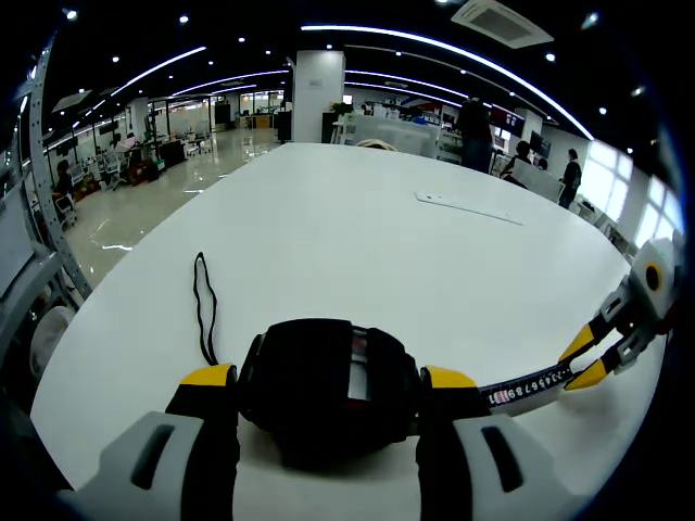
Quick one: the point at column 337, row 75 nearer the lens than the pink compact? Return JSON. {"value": null}
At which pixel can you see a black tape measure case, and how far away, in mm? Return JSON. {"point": [329, 383], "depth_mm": 69}
